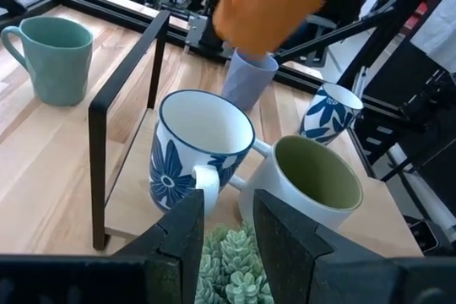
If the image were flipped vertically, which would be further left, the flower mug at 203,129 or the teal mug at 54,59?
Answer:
the teal mug
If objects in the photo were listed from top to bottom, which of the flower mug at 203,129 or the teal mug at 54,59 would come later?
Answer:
the flower mug
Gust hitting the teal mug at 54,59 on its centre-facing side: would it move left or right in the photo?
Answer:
left
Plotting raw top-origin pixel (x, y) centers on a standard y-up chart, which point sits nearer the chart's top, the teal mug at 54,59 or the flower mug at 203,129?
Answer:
the flower mug
